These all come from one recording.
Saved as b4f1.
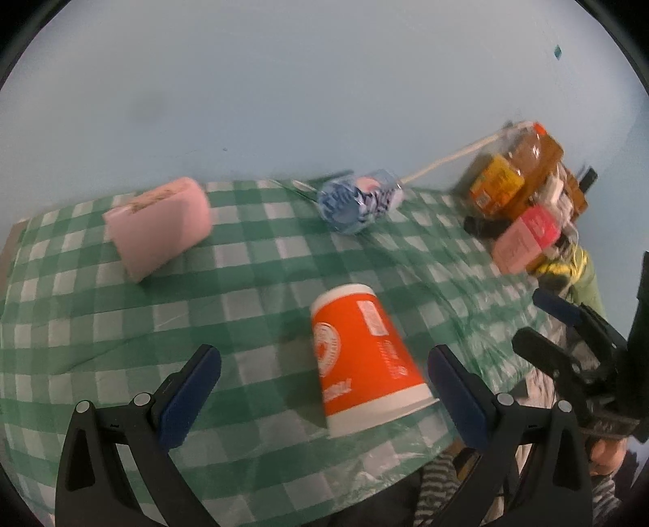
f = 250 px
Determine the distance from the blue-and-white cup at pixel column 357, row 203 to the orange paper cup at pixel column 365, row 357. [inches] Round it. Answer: About 7 inches.
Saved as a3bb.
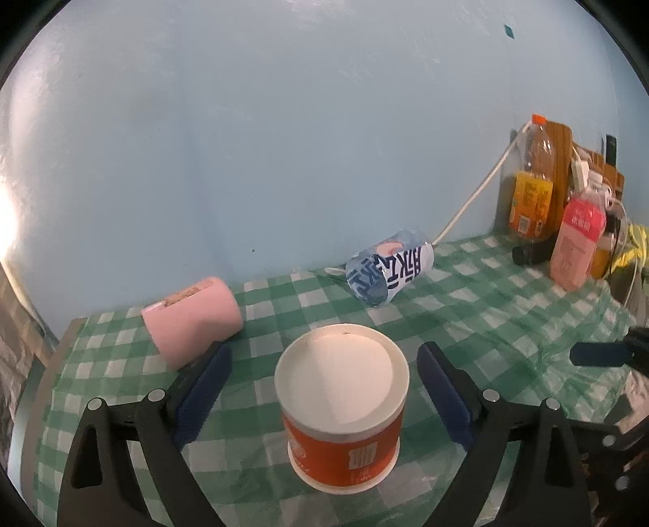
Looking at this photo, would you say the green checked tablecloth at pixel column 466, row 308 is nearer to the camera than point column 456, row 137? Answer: Yes.
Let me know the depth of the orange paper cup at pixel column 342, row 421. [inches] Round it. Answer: About 3 inches.
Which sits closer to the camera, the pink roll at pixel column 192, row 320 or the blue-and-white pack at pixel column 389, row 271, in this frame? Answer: The pink roll.
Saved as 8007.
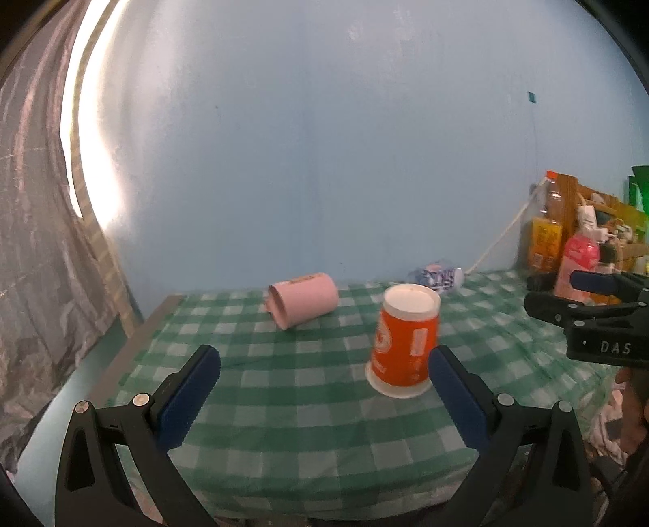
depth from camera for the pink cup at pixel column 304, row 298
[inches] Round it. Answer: About 15 inches.
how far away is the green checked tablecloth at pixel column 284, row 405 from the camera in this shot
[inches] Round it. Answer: About 10 inches.
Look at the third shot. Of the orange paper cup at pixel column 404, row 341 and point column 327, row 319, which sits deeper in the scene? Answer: Point column 327, row 319.
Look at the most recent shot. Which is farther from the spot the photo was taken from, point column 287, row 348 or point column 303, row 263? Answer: Point column 303, row 263.
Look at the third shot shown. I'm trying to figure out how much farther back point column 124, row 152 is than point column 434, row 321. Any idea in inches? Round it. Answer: About 6 inches.
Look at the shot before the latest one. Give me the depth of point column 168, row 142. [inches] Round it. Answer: About 9 inches.
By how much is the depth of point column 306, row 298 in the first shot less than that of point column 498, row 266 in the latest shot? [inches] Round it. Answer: 11 inches.
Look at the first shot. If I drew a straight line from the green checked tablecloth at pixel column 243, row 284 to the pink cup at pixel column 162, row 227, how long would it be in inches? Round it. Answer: About 4 inches.
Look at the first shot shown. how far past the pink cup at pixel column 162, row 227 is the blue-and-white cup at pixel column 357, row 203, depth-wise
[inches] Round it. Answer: About 3 inches.
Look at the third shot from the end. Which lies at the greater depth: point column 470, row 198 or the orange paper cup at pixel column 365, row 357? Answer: Point column 470, row 198.
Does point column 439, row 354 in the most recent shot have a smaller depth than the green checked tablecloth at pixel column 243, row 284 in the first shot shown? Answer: Yes.
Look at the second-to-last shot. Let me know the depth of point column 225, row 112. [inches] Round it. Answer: About 9 inches.
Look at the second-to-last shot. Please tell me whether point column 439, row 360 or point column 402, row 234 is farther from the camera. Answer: Point column 402, row 234.
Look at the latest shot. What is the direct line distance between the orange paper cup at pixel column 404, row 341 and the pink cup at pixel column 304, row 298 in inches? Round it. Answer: About 7 inches.
